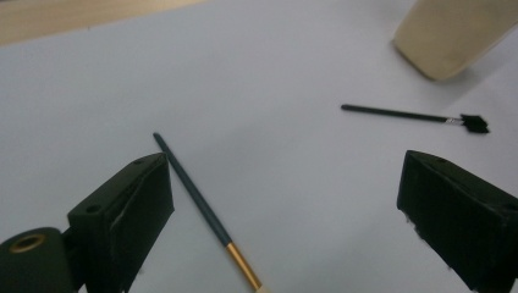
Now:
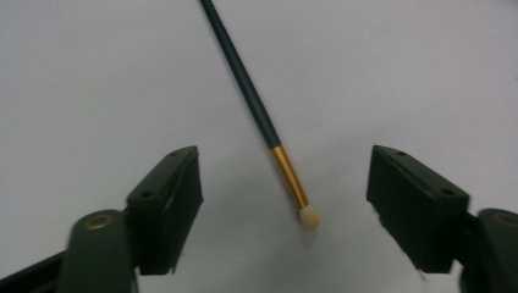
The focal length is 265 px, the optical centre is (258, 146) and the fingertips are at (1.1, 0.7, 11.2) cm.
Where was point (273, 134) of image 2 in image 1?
[225, 235]
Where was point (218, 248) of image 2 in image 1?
out of view
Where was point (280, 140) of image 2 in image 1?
[232, 239]
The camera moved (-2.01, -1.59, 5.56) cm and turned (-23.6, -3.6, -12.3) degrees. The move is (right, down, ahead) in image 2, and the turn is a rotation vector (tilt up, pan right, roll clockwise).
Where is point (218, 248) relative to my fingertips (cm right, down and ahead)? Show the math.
Same point in image 1: out of view, so can't triangulate
Depth by eye ~ 14.4 cm
Right of the camera = (x - centre x) * depth / focal length = (218 - 258) * 14.4 / 265 = -2.2 cm
Down from the camera = (y - centre y) * depth / focal length = (248 - 146) * 14.4 / 265 = 5.5 cm
From the fingertips = (right, down, depth) - fingertips = (-2.2, 5.5, 14.4) - (1.1, 0.7, 11.2) = (-3.3, 4.8, 3.2) cm
Between the fingers? no
